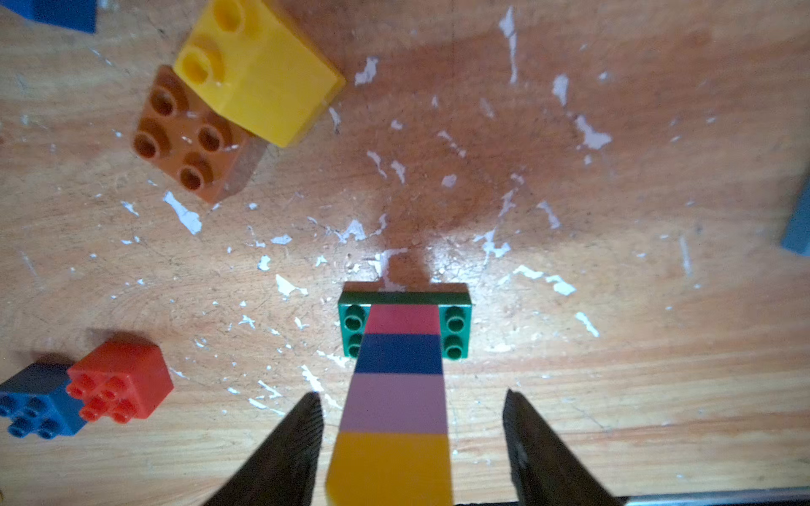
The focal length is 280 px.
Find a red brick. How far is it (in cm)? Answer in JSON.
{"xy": [118, 381], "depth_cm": 14.5}
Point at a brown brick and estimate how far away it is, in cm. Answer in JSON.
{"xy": [188, 136], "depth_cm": 9.6}
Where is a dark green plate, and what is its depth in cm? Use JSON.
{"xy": [455, 332], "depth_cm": 13.7}
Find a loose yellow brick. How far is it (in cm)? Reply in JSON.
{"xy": [258, 70], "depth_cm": 8.2}
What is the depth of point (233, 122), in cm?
9.5
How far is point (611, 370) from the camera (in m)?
0.156
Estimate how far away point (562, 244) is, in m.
0.128
